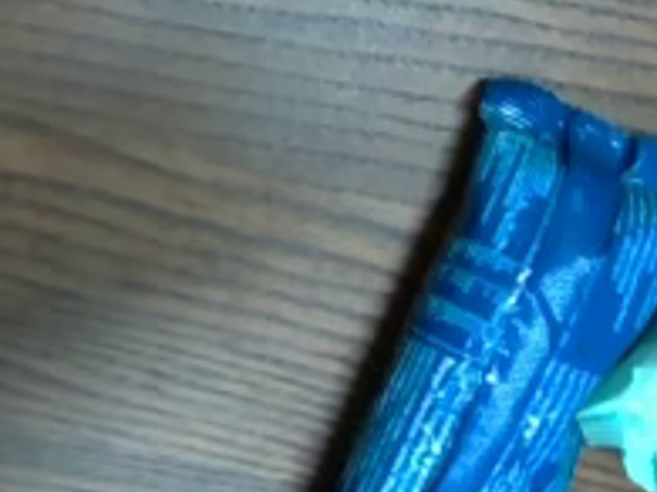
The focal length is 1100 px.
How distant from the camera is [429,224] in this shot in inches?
10.18

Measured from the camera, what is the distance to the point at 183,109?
0.24 metres

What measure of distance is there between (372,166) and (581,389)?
7.0 centimetres

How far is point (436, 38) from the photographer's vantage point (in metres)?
0.25

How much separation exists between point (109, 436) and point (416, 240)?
0.09 metres

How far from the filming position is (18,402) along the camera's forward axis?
9.89 inches

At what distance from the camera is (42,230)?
242 millimetres

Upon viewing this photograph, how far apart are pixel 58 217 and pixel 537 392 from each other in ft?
0.37

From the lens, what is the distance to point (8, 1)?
0.750 ft

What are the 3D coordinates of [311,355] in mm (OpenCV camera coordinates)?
(-4, 26, 262)

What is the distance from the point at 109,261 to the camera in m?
0.25

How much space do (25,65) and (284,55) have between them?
5.4cm

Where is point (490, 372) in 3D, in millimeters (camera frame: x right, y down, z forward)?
(36, 28, 242)

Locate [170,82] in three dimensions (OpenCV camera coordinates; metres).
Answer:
(-0.034, -0.035, 0.239)

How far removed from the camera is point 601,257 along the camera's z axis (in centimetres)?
24.1

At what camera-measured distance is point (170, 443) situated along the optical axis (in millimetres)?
261
